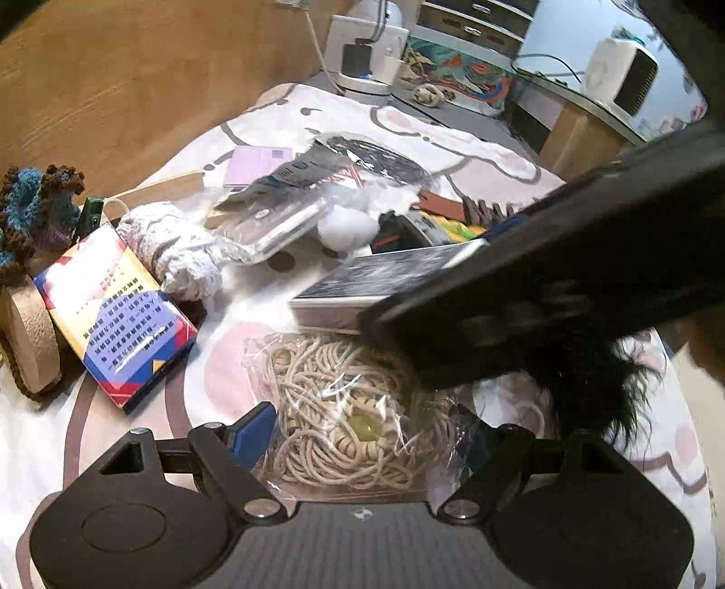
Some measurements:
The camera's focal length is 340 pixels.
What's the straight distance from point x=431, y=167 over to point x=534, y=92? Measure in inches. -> Close to 27.9 in.
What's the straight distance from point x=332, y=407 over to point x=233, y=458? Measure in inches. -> Close to 2.6 in.
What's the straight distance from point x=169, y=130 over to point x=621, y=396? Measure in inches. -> Close to 17.3 in.
